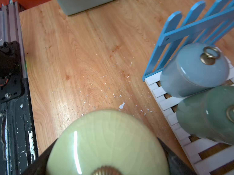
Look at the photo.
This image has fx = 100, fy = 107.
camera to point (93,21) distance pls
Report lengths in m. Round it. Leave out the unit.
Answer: 0.36
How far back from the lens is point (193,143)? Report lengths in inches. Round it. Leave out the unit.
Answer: 9
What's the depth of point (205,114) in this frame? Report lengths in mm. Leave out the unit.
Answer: 168
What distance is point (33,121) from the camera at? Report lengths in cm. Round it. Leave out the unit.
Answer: 26
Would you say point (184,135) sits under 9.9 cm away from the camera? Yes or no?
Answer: no
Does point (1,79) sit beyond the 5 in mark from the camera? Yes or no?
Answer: yes
